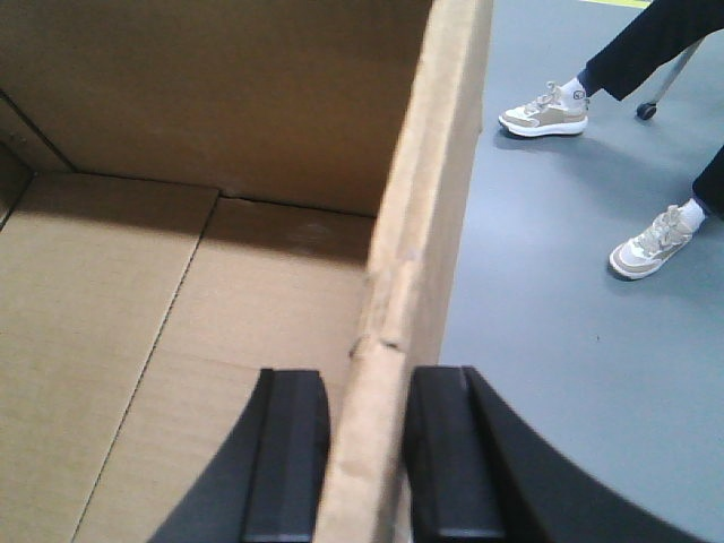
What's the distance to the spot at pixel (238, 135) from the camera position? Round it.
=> 29 centimeters
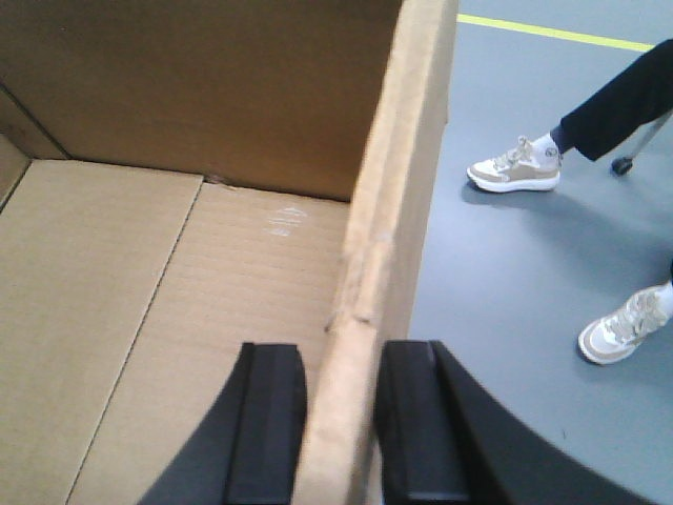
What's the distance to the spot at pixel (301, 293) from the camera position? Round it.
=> 32 centimeters
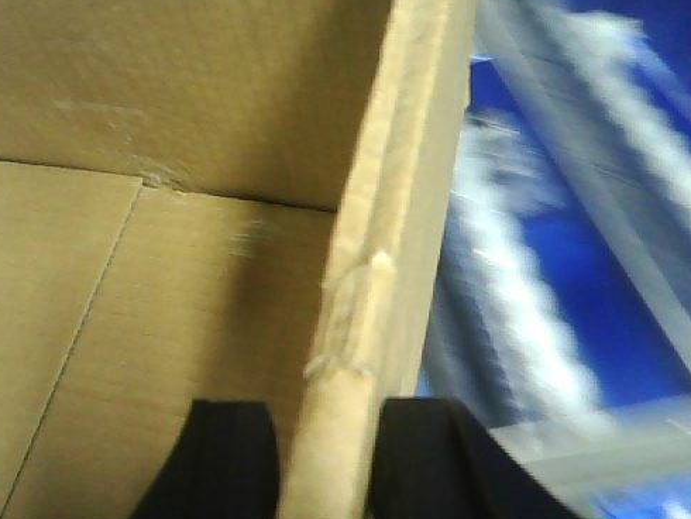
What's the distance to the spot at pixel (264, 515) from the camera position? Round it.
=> 8 centimeters
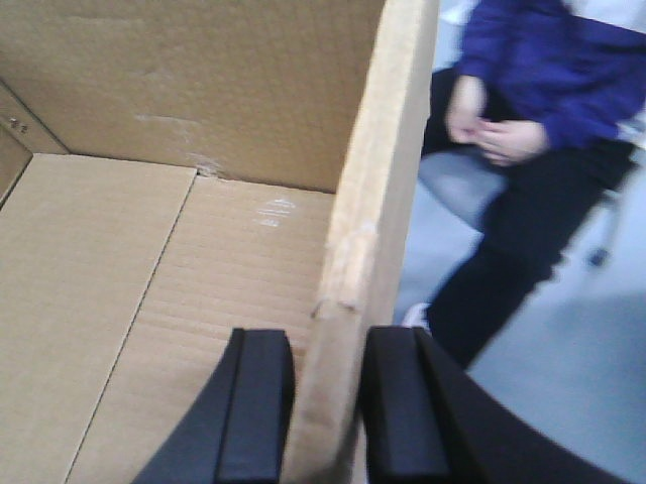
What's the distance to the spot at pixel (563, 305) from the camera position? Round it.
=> 105 centimeters
